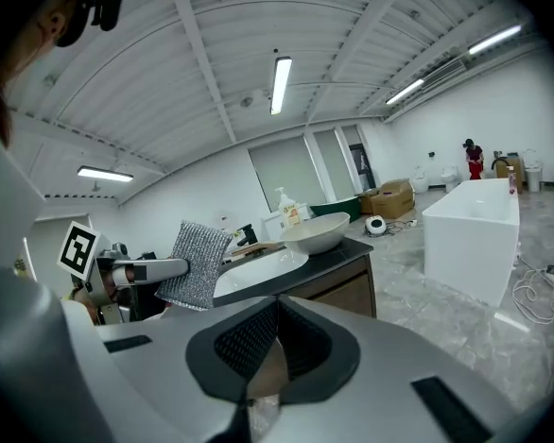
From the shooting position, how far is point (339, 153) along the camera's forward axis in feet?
11.97

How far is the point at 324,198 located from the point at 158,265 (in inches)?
153.46

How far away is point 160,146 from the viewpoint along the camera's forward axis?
2.16m

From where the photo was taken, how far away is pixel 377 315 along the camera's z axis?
79.6 cm

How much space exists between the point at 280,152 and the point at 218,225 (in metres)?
2.37

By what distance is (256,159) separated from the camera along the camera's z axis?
11.167 ft

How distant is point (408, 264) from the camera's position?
1.08 meters

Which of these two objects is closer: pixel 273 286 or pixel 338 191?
pixel 273 286

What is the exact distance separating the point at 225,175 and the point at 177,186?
124.7cm

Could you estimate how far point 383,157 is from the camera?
3601 millimetres

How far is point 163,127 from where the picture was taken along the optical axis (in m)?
1.76

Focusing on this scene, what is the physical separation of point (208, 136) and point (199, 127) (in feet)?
1.24

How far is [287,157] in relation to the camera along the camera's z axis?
351.6cm

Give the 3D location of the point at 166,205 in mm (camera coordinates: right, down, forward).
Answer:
(-2722, -412, 3039)

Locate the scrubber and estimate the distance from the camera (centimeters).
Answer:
(197, 265), 19.7 centimeters

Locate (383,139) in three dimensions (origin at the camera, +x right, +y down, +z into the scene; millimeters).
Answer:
(3366, -2650, 3569)

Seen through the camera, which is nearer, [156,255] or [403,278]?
[403,278]

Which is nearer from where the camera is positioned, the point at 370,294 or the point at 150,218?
the point at 370,294
